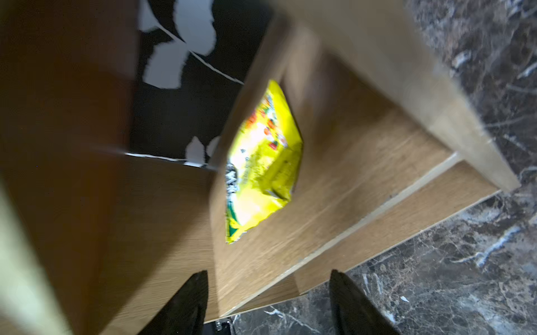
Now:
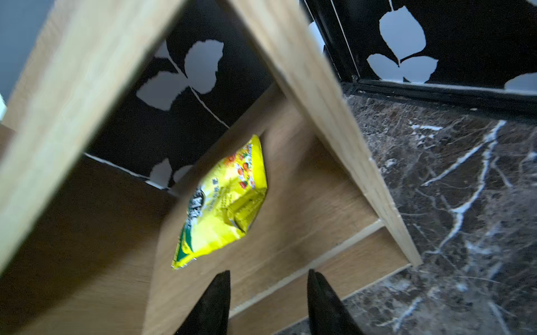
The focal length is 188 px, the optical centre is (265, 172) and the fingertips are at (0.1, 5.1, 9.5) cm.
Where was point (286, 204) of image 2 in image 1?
[321, 157]
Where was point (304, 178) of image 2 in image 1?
[338, 120]
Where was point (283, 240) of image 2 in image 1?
[322, 199]
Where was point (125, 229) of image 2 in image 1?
[179, 210]
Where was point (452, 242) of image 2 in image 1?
out of view
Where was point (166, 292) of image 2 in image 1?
[226, 257]
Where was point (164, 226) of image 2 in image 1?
[211, 200]
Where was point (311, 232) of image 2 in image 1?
[354, 186]
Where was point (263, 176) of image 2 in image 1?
[293, 128]
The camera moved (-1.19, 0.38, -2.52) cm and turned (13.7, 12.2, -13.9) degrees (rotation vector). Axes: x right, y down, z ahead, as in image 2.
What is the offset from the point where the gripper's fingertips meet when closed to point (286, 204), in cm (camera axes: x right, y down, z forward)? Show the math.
In image 1: (321, 157)
Lens distortion: small
Without the rotation = (321, 157) rotated by (-13.7, -12.2, 13.9) degrees = (277, 211)
Disparity in x = 277 − 286 = -9 px, too small to triangulate
Depth ≈ 17.8 cm
Right of the camera ≈ 2.0 cm
Down from the camera ≈ 2.8 cm
Offset = (right, down, depth) − fingertips = (2.0, 2.8, 17.8) − (0.1, 5.1, 9.5) = (1.9, -2.3, 8.3) cm
If I closed now, would that point be between the fingertips? no
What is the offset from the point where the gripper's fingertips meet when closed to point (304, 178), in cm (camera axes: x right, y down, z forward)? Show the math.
In image 1: (338, 120)
Lens distortion: small
Without the rotation = (338, 120) rotated by (-13.7, -12.2, 13.9) degrees = (298, 180)
Disparity in x = 298 − 304 = -6 px, too small to triangulate
Depth ≈ 17.8 cm
Right of the camera = (x − centre x) × depth ÷ focal length = (304 − 265) × 17.8 ÷ 188 = 3.7 cm
Down from the camera = (y − centre y) × depth ÷ focal length = (178 − 172) × 17.8 ÷ 188 = 0.6 cm
Offset = (right, down, depth) − fingertips = (3.7, 0.6, 17.8) − (0.1, 5.1, 9.5) = (3.6, -4.5, 8.3) cm
If I closed now, would that point be between the fingertips? no
